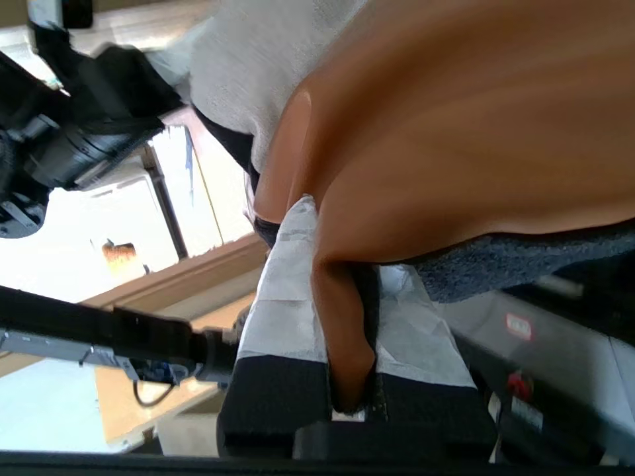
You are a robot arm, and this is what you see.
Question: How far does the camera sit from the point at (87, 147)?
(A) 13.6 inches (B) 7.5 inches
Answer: A

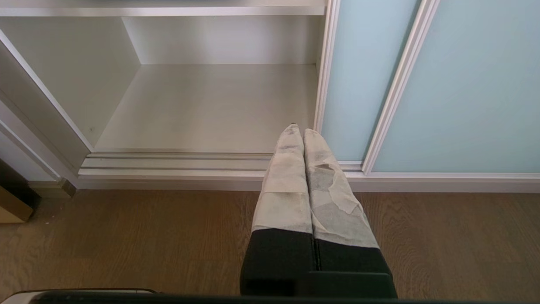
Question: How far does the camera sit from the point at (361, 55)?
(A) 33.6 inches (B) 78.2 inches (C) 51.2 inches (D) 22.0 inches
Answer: D

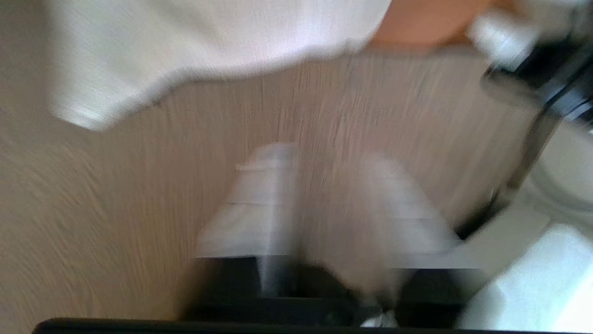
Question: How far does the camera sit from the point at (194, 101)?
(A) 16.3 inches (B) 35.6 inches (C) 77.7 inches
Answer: A

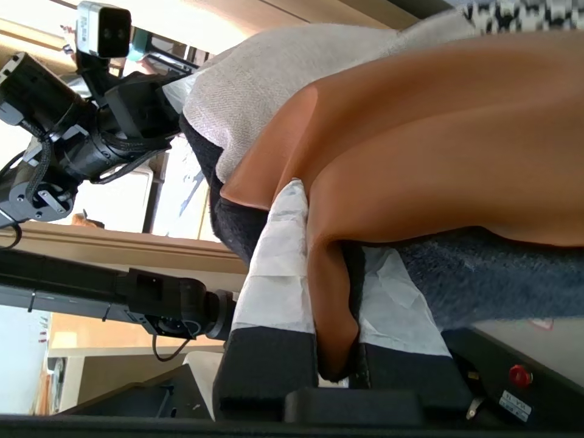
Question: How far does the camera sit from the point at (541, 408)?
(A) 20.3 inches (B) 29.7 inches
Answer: A

